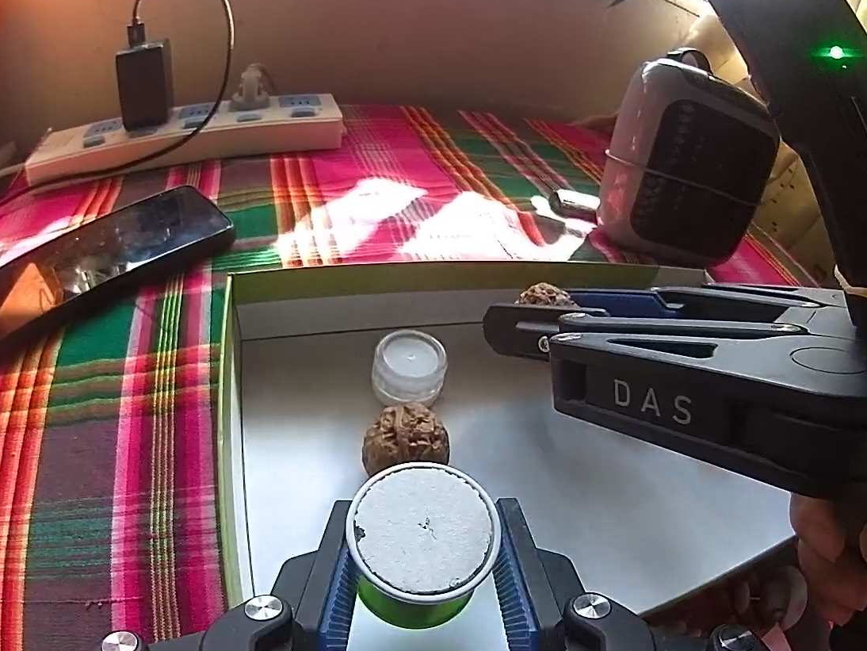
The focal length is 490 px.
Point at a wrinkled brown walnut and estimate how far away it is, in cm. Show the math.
Location: (404, 431)
Edges: (363, 443), (446, 430)
Span in the image = √((446 - 363)² + (443 - 430)²) = 84 px
Actual span ≈ 2.7 cm
Depth = focal length · actual span / span in the image = 490 · 2.7 / 84 = 15.8 cm
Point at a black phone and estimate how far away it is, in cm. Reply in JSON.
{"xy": [166, 231], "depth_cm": 22.4}
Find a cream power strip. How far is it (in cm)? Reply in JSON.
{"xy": [294, 124], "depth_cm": 31.0}
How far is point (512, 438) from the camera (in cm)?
18.5
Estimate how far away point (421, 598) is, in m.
0.093
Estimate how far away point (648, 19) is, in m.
0.408
